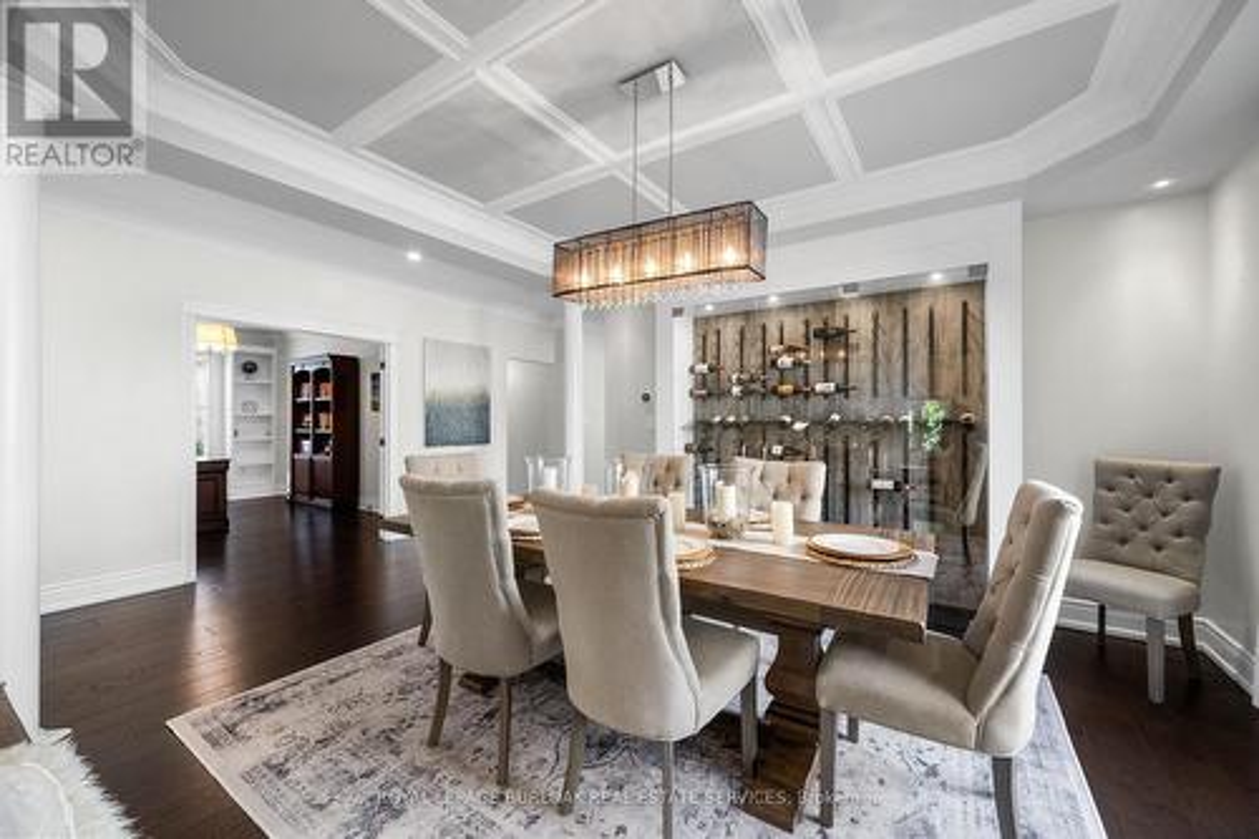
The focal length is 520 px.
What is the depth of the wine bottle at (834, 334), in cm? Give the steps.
Endpoints: (812, 331), (851, 333)
Actual span ≈ 29.0 cm
Span in pixels = √((851 - 812)² + (333 - 331)²) = 39 px
Depth = focal length · actual span / span in pixels = 520 · 29.0 / 39 = 386.7 cm
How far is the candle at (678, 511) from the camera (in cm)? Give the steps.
Endpoints: (675, 491), (684, 531)
Actual span ≈ 19.0 cm
Span in pixels = √((684 - 675)² + (531 - 491)²) = 41 px
Depth = focal length · actual span / span in pixels = 520 · 19.0 / 41 = 241.0 cm
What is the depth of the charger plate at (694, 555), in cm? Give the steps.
Endpoints: (674, 552), (715, 552)
Actual span ≈ 14.3 cm
Span in pixels = 715 - 674 = 41 px
Depth = focal length · actual span / span in pixels = 520 · 14.3 / 41 = 181.4 cm
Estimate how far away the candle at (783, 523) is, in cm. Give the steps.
Endpoints: (782, 500), (782, 545)
Actual span ≈ 18.2 cm
Span in pixels = 545 - 500 = 45 px
Depth = focal length · actual span / span in pixels = 520 · 18.2 / 45 = 210.3 cm
